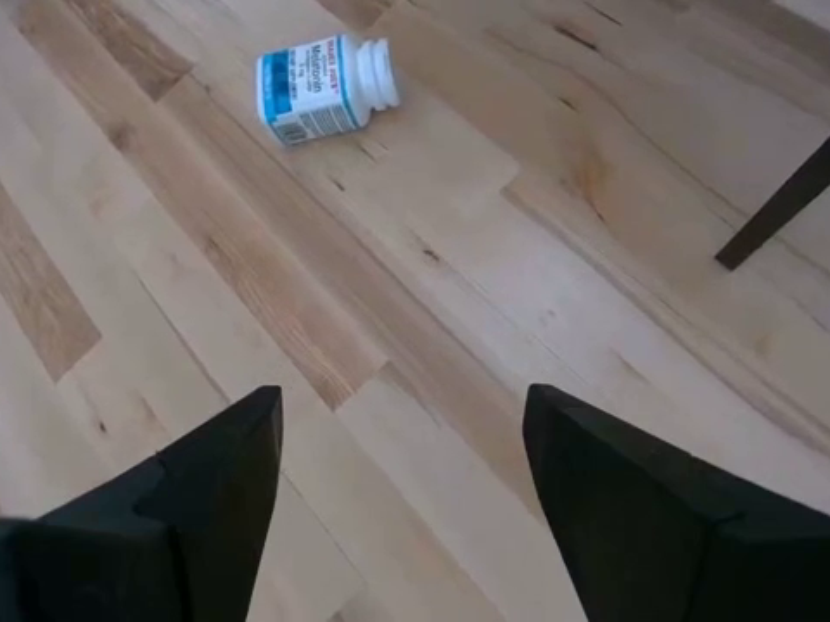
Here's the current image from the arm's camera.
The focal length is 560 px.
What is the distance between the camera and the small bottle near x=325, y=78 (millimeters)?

329 mm.

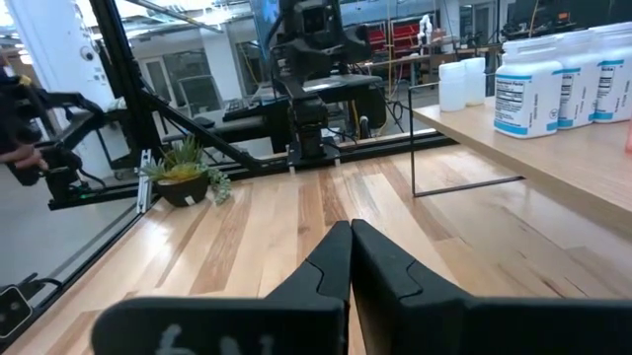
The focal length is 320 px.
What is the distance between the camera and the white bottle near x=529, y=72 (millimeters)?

274 mm.

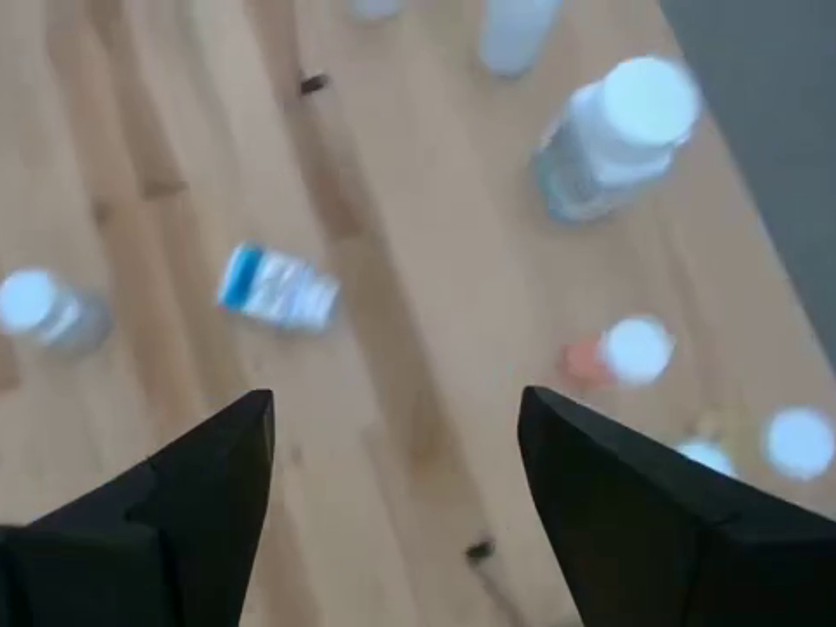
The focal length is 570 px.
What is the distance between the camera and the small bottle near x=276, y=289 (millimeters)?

415 mm.

